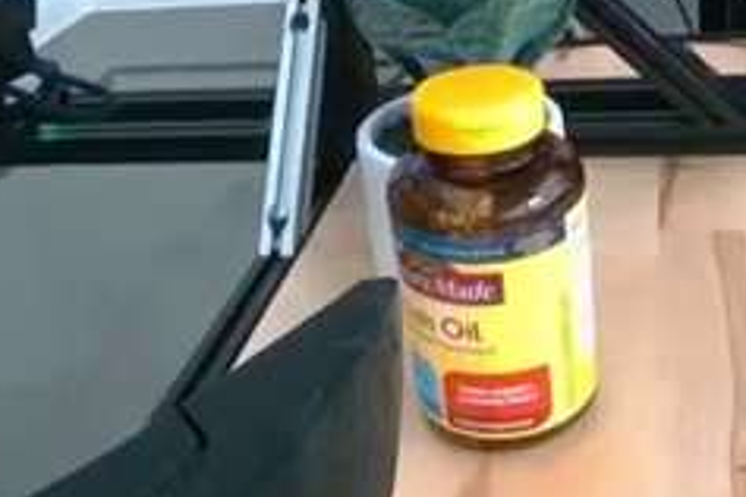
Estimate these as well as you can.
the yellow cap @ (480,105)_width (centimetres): 4
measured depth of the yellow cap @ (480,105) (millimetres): 336
